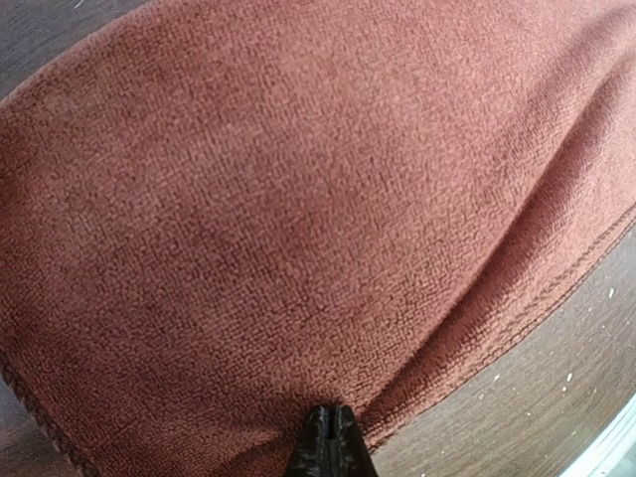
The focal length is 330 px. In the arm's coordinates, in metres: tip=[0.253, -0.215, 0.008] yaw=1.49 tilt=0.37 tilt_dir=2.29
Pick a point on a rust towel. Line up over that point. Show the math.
Rust towel: at (279, 208)
Spot straight below the gripper: (326, 414)
Error right in the image ≈ -0.012 m
Error up in the image ≈ 0.064 m
Image right, in the arm's axes = (cos(yaw), sin(yaw)) = (cos(1.49), sin(1.49)) = (0.081, 0.997)
Image up, in the arm's axes = (-sin(yaw), cos(yaw)) = (-0.997, 0.081)
Move = error right · image right + error up · image up = -0.012 · (0.081, 0.997) + 0.064 · (-0.997, 0.081) = (-0.065, -0.007) m
Target = tip + move = (0.253, -0.215) + (-0.065, -0.007) = (0.188, -0.222) m
Length of the move = √((-0.065)² + (-0.007)²) = 0.065 m
Lined up before moving (within 0.02 m)? 0.065 ≥ 0.02, so no
